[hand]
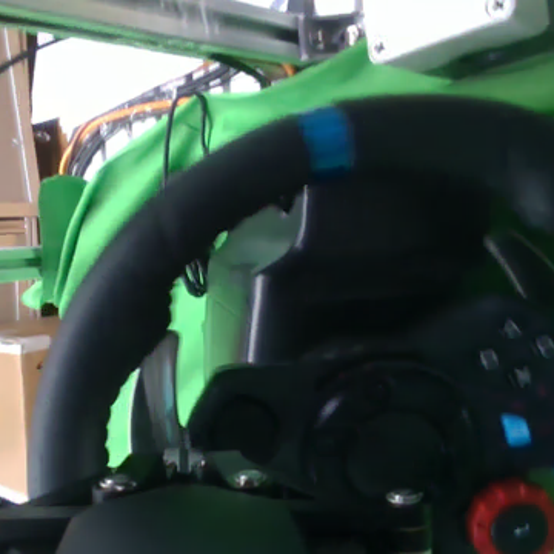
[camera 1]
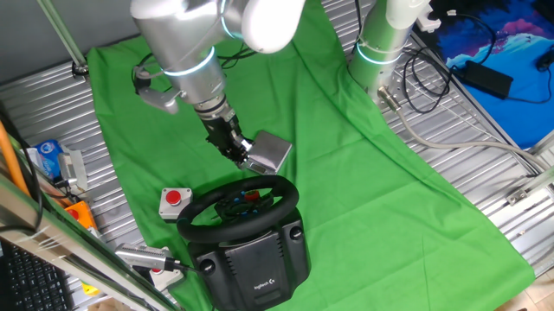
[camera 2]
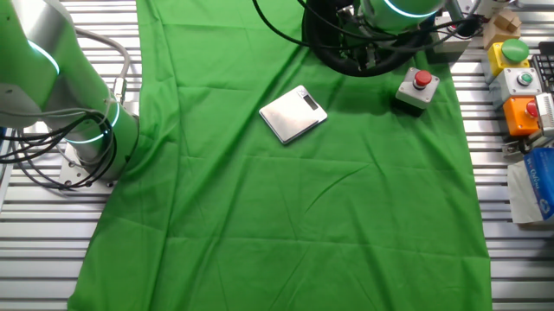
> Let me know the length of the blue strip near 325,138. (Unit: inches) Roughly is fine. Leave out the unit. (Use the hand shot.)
1
